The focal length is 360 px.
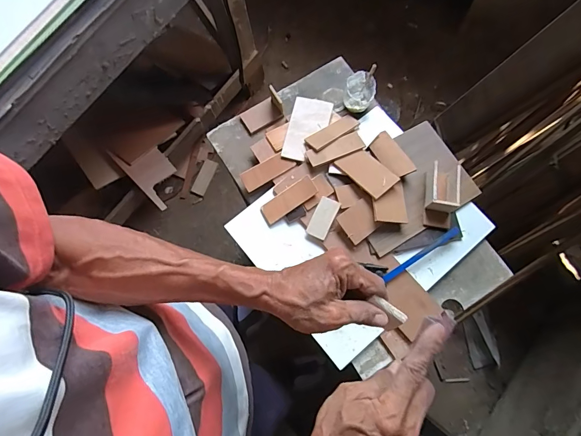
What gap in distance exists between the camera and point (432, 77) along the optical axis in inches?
60.69

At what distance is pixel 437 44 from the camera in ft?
4.73

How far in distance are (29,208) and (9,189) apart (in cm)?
2.0

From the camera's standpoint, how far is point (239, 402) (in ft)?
1.49

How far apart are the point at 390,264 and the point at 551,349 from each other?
729mm

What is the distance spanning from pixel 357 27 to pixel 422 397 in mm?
1437

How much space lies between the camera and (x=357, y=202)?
0.67m

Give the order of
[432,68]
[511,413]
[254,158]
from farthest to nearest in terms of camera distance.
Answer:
[432,68] → [511,413] → [254,158]

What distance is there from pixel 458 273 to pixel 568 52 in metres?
0.45

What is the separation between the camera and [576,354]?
3.109 feet

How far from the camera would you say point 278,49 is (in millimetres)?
1485

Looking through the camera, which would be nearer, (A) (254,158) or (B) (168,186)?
(A) (254,158)

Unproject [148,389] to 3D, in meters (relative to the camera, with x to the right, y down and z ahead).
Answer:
(-0.115, 0.139, 0.290)

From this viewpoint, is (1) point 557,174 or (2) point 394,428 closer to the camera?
(2) point 394,428

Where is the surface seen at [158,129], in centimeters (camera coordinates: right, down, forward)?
(-45.2, -30.3, 121.9)

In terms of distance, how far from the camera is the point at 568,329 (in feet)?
3.33

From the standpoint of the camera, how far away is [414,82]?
5.119ft

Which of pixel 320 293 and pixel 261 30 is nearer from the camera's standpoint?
pixel 320 293

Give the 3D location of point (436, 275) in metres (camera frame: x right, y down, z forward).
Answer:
(0.271, 0.107, 0.664)

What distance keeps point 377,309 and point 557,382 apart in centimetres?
94.6

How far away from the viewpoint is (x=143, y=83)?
1.29m

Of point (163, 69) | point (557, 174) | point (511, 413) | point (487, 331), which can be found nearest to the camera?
point (557, 174)

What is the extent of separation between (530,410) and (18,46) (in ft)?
4.75
